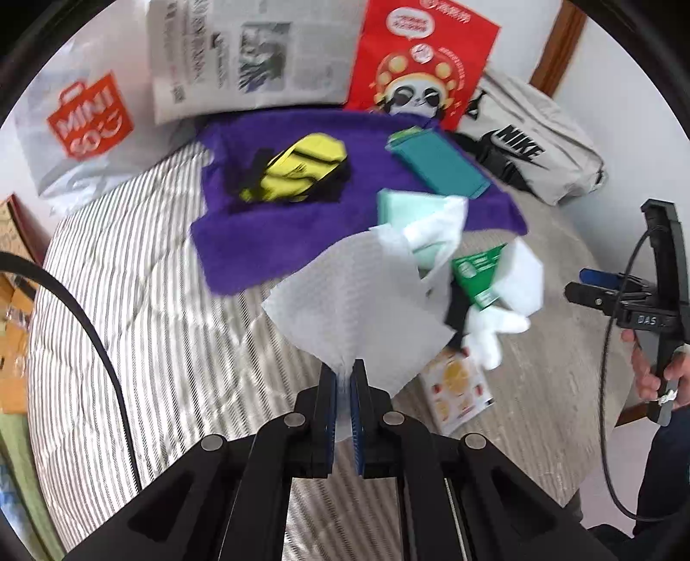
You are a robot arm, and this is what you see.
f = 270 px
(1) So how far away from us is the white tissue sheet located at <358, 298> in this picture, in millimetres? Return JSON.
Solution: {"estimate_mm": 125}
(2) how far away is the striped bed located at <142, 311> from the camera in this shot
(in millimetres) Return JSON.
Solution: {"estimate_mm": 167}
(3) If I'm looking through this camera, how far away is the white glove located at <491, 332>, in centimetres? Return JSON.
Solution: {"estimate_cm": 18.9}
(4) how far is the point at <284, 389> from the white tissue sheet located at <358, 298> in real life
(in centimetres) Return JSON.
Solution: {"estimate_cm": 8.4}
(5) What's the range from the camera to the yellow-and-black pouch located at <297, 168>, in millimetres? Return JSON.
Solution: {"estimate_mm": 239}
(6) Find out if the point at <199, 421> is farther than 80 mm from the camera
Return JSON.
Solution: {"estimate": true}
